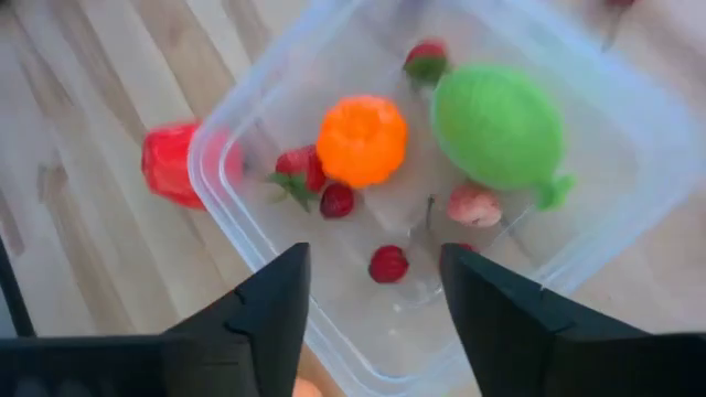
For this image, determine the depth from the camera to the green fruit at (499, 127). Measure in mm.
approximately 160 mm

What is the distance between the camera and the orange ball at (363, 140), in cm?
approximately 19.0 cm

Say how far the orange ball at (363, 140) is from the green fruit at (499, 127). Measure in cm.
approximately 6.7 cm

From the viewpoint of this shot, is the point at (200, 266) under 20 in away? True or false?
true

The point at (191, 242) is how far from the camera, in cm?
approximately 26.6 cm

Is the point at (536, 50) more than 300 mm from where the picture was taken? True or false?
false

